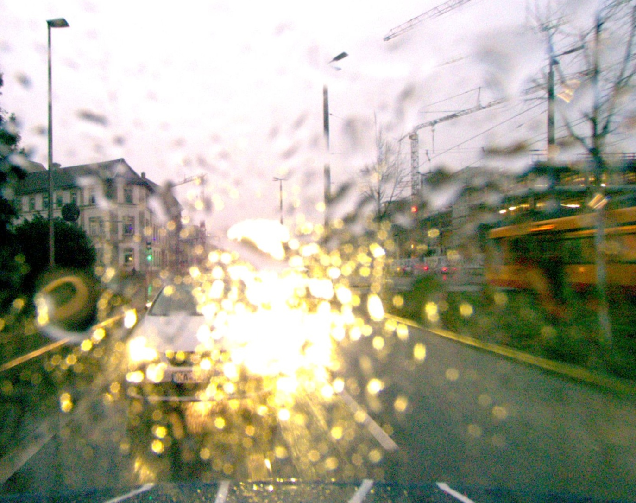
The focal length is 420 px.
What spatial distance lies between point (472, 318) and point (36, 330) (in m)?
11.3

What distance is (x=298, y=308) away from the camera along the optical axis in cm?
1746

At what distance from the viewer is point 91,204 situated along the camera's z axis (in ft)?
157

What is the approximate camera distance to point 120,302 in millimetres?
16302

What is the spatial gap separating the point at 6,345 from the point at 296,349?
5962mm

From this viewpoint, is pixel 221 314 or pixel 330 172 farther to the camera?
pixel 330 172

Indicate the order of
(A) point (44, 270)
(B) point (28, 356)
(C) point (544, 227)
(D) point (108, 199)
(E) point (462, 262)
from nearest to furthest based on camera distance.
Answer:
1. (B) point (28, 356)
2. (A) point (44, 270)
3. (C) point (544, 227)
4. (D) point (108, 199)
5. (E) point (462, 262)

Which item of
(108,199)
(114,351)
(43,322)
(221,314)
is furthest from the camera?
(108,199)

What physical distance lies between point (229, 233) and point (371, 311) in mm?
40848

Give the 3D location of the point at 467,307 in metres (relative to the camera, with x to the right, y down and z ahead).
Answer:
(4.77, 1.90, 15.44)

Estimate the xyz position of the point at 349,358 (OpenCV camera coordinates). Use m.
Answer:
(0.50, 1.91, 7.77)

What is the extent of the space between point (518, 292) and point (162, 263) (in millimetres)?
52324

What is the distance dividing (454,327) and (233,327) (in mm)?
6634

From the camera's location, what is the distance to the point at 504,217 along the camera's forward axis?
77.0 m

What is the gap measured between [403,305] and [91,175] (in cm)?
4849

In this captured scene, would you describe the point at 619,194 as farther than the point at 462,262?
Yes

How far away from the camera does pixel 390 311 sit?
44.6ft

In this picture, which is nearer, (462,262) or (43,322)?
(43,322)

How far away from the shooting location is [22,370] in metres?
6.39

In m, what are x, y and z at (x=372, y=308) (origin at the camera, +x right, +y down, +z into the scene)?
(1.64, 1.91, 14.52)

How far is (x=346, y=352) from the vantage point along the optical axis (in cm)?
831

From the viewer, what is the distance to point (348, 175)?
57.9 feet

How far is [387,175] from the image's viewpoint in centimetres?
1811
